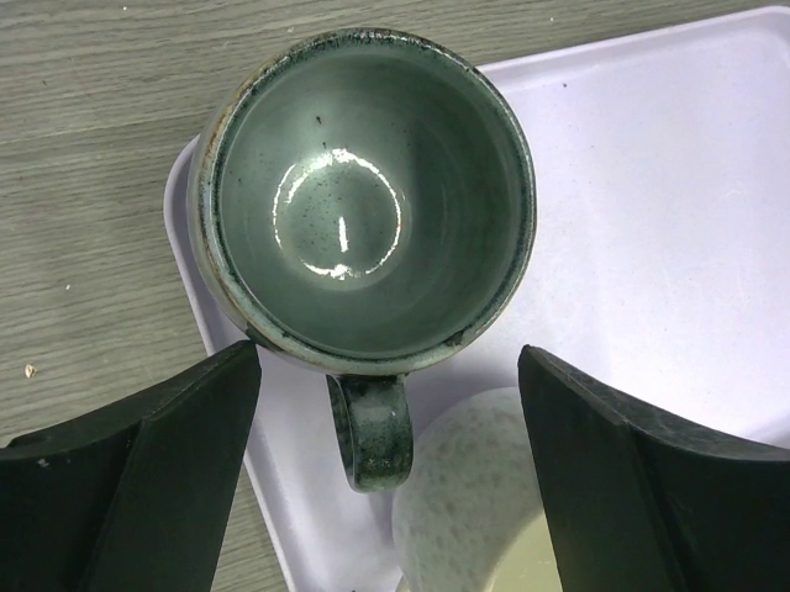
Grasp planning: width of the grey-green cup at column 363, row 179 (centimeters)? I'd put it at 8.3 cm.
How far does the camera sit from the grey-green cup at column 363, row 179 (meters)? Approximately 0.155 m.
